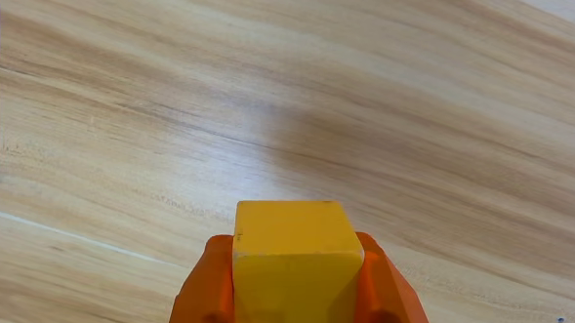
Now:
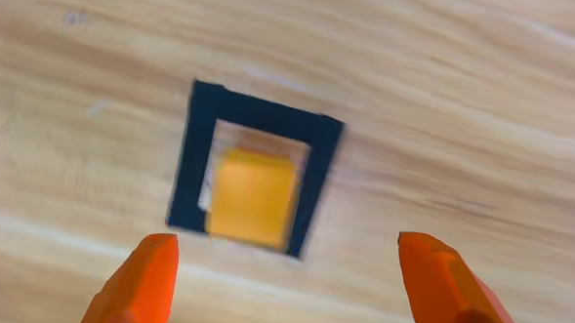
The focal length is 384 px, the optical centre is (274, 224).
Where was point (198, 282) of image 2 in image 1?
out of view
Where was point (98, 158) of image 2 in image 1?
out of view
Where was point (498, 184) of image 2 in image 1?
[191, 84]
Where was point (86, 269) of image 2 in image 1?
out of view
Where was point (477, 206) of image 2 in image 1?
[173, 111]
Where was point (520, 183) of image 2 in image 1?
[218, 83]
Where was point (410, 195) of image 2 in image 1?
[92, 95]
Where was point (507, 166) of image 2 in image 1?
[196, 60]
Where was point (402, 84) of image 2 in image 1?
out of view
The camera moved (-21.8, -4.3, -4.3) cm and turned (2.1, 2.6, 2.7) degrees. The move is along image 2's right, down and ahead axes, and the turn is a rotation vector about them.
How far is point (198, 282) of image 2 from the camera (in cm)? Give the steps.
Same point in image 1: out of view, so can't triangulate
Depth ≈ 29.1 cm
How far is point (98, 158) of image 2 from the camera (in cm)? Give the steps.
Same point in image 1: out of view, so can't triangulate
Depth ≈ 26.0 cm
